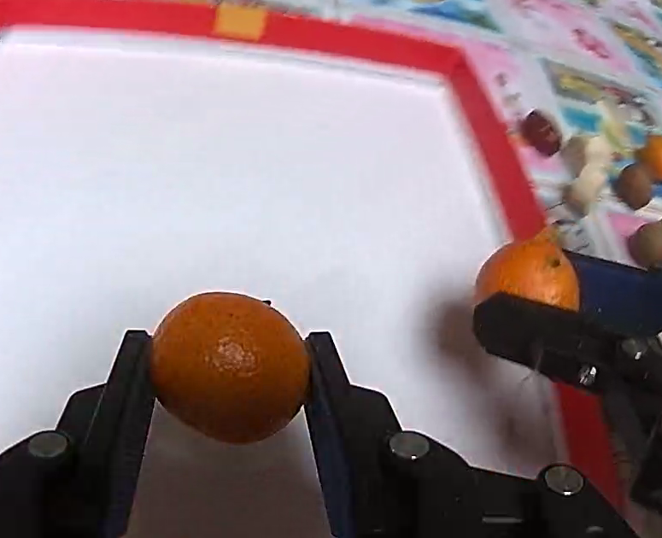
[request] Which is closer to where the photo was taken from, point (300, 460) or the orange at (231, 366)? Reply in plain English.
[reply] The orange at (231, 366) sits closer.
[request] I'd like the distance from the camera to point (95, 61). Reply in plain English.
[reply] 8.9 inches from the camera.
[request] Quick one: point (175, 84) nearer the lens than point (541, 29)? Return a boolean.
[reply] True
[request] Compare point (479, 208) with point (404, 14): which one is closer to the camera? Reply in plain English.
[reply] Point (479, 208) is closer to the camera.
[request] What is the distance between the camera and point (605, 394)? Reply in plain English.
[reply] Maybe 4.3 inches.
